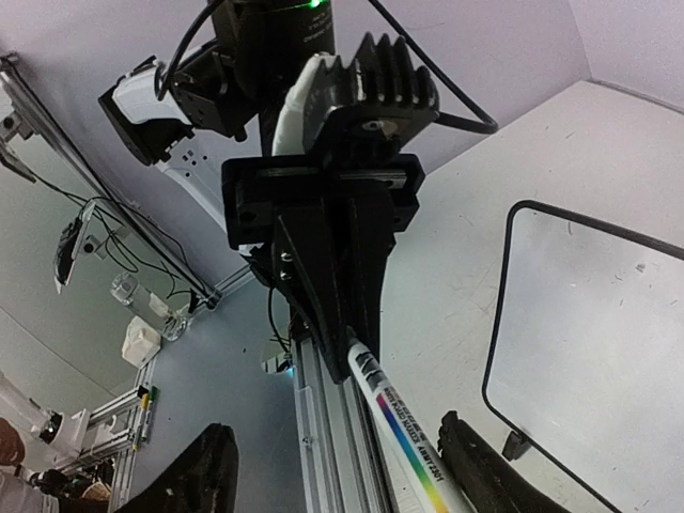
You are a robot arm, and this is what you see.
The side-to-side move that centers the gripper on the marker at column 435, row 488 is 0.023 meters right.
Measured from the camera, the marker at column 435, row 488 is 0.078 meters away.
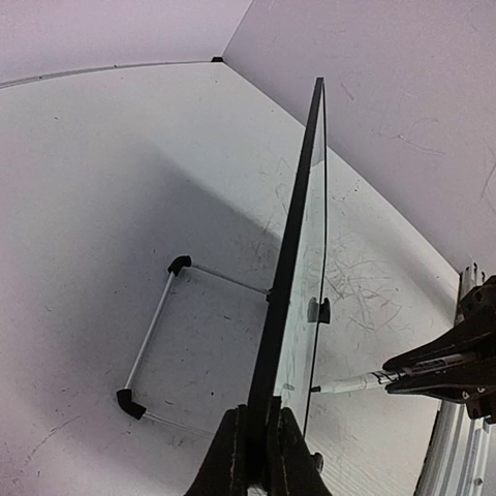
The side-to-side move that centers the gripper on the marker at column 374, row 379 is 0.070 meters right.
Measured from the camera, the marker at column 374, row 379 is 0.199 meters away.
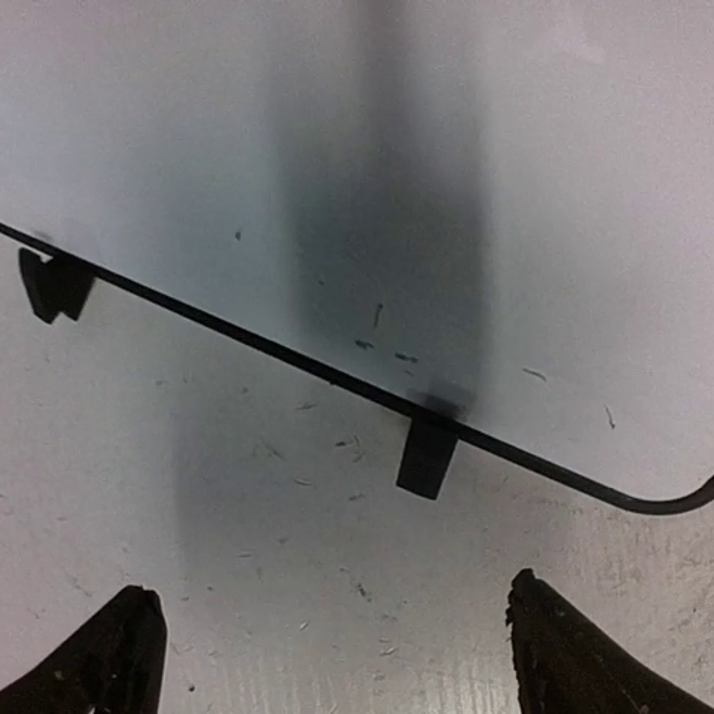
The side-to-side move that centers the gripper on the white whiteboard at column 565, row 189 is 0.040 meters right.
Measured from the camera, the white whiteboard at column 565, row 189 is 0.082 meters away.
